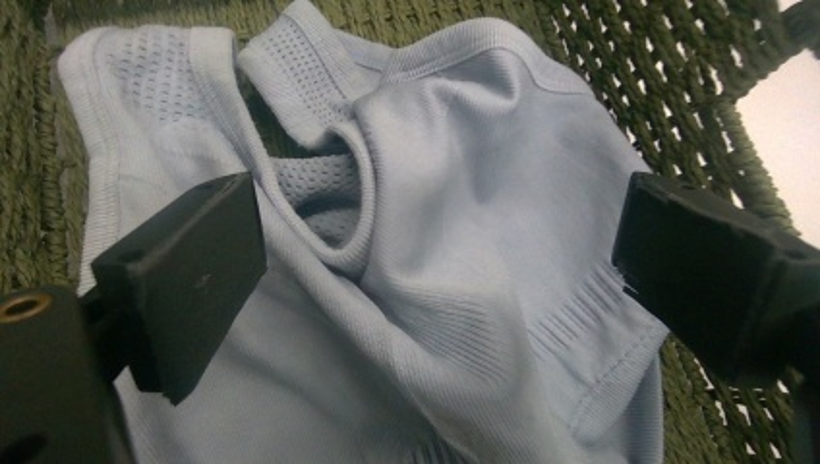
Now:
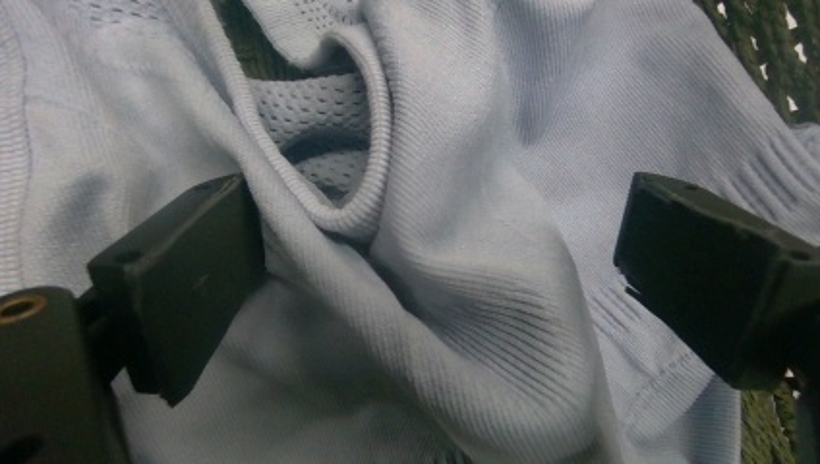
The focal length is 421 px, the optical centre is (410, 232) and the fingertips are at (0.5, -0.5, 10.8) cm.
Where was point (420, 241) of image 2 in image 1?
[398, 269]
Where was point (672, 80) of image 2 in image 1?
[584, 153]
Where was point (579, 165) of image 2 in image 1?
[521, 217]
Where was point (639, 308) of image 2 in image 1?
[577, 329]
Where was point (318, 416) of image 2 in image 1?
[320, 418]
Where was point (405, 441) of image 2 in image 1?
[388, 440]
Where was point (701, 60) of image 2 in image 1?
[602, 140]
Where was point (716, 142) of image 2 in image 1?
[618, 198]
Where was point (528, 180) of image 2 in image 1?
[481, 229]
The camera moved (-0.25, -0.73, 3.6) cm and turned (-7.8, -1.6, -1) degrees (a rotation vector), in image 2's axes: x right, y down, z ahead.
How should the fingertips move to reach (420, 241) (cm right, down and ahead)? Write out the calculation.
Same point in image 1: (398, 269)
Lens distortion: small
Without the rotation = (398, 269) rotated by (7.8, 1.6, 1) degrees = (410, 211)
Shift in y = 211 - 241 = -30 px
Pixels from centre = 211 - 232 = -21 px
Depth = (focal length × move down - pixels from centre × move ahead) / shift = (421 × (-0.73) - (-21) × 3.6) / (-30) = (-307.33 - (-75.6)) / (-30) = -231.73 / (-30) = 7.7 cm
Right of the camera = (x - centre x) × depth / focal length = (420 - 410) × 7.7 / 421 = 0.2 cm
Down from the camera = (y - centre y) × depth / focal length = (241 - 232) × 7.7 / 421 = 0.2 cm
Offset = (right, down, depth) - fingertips = (0.2, 0.2, 7.7) - (0.5, -0.5, 10.8) = (-0.3, 0.7, -3.1) cm
Between the fingers? maybe
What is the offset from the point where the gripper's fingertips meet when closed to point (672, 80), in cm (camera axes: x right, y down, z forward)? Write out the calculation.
Same point in image 1: (584, 153)
Lens distortion: small
Without the rotation = (584, 153) rotated by (7.8, 1.6, 1) degrees = (606, 94)
Shift in x = 606 - 672 = -66 px
Pixels from centre = 606 - 410 = 196 px
Depth = (focal length × move right - pixels from centre × move ahead) / shift = (421 × (-0.25) - 196 × 3.6) / (-66) = (-105.25 - 705.6) / (-66) = -810.85 / (-66) = 12.3 cm
Right of the camera = (x - centre x) × depth / focal length = (672 - 410) × 12.3 / 421 = 7.7 cm
Down from the camera = (y - centre y) × depth / focal length = (80 - 232) × 12.3 / 421 = -4.4 cm
Offset = (right, down, depth) - fingertips = (7.7, -4.4, 12.3) - (0.5, -0.5, 10.8) = (7.2, -3.9, 1.5) cm
Between the fingers? no
